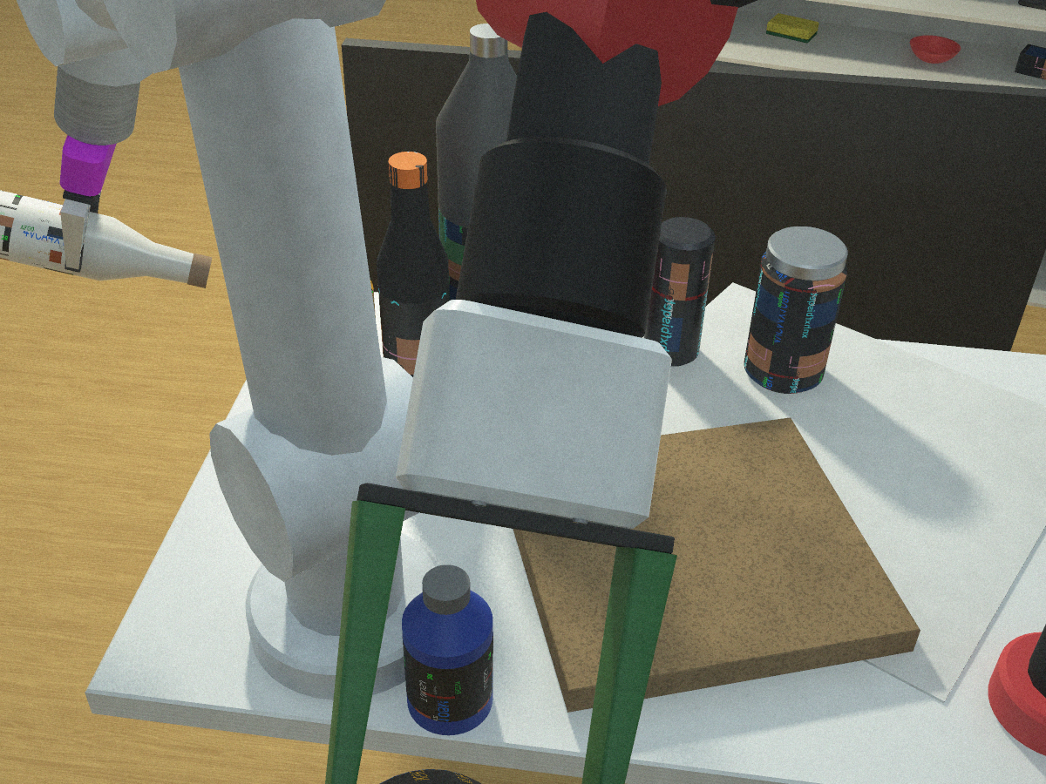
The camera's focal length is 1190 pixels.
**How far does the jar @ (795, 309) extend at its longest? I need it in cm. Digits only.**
14.9

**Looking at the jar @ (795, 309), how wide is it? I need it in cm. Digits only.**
7.1

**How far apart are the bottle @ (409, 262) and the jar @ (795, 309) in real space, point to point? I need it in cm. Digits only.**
33.1

